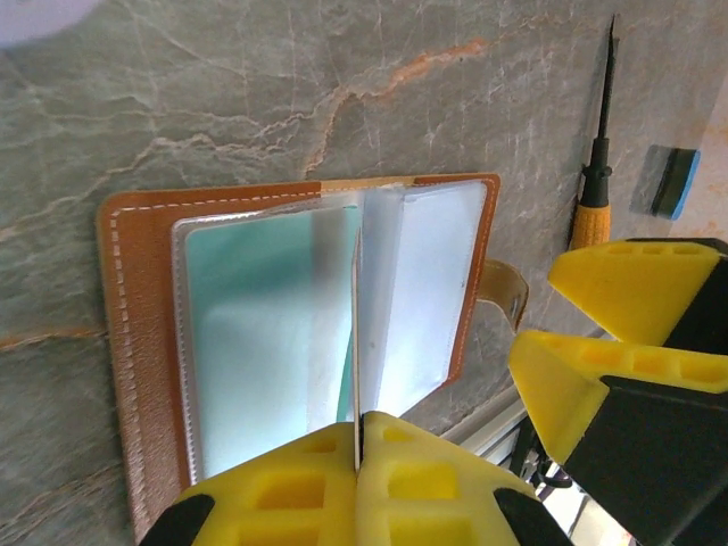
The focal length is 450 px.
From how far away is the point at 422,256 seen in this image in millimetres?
161

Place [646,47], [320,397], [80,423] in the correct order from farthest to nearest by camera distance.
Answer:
[646,47] > [320,397] > [80,423]

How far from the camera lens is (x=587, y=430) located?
0.418 ft

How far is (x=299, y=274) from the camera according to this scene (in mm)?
125

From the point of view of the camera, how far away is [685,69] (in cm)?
38.0

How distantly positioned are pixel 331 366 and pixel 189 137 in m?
0.082

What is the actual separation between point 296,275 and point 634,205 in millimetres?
386

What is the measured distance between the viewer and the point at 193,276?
0.347 ft

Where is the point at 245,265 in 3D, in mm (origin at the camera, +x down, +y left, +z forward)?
(-2, 28, 113)

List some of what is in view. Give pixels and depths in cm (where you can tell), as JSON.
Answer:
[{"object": "table", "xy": [228, 102], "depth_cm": 10.4}, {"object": "open wallet", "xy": [138, 341], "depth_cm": 10.2}, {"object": "thin credit card", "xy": [355, 341]}]

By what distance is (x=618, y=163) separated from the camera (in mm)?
328

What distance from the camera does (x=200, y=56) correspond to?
9.6 cm

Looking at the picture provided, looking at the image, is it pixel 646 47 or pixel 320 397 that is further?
pixel 646 47

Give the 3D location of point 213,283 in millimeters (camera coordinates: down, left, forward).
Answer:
(2, 35, 109)

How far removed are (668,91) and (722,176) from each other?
295 millimetres

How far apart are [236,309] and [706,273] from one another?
0.603 ft

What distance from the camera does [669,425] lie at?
11.4 centimetres

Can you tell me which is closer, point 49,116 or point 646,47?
point 49,116
